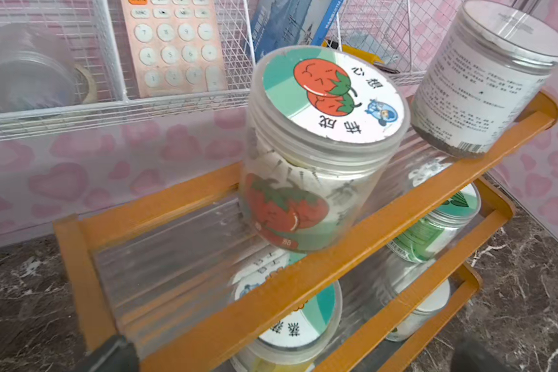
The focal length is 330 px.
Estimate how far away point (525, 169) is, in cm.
79.4
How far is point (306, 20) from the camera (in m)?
0.34
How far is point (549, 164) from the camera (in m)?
0.75
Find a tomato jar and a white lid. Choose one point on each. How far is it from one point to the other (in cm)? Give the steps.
Tomato jar: pixel (328, 112), depth ≈ 15.4 cm
White lid: pixel (516, 32), depth ≈ 24.3 cm
Difference in the image plane ≈ 16.6 cm
Depth difference = 24.3 - 15.4 = 8.9 cm
Distance = √(difference in the image plane² + depth difference²) = √(16.6² + 8.9²) = 18.8 cm
